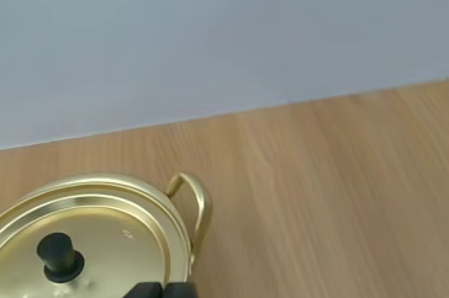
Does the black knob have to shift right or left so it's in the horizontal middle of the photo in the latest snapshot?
right
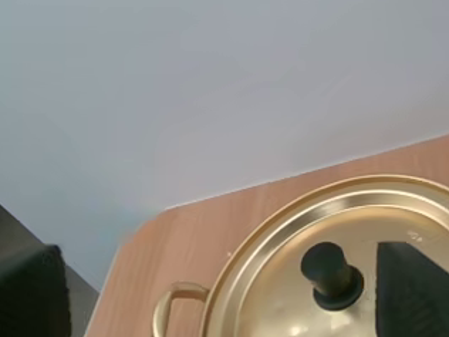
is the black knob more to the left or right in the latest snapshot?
right
